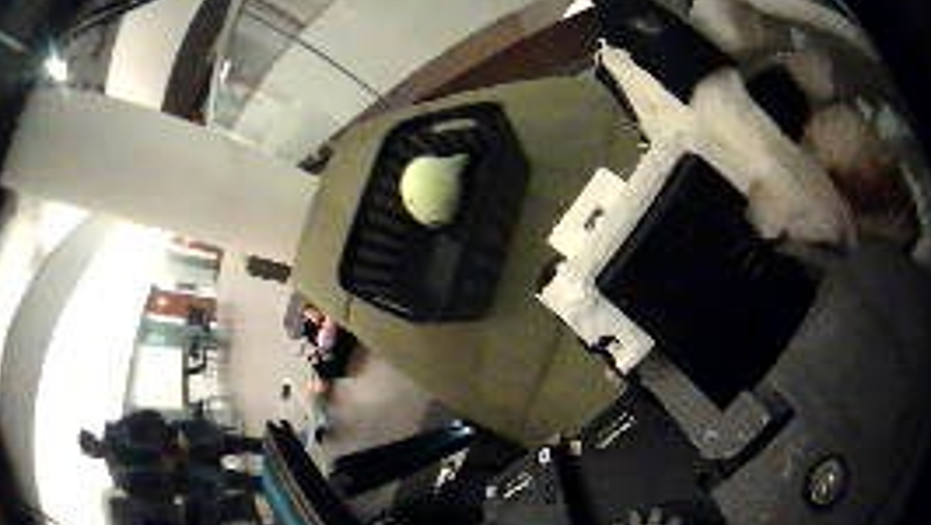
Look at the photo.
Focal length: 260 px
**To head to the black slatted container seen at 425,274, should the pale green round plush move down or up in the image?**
down

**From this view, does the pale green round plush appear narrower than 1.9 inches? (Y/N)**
N

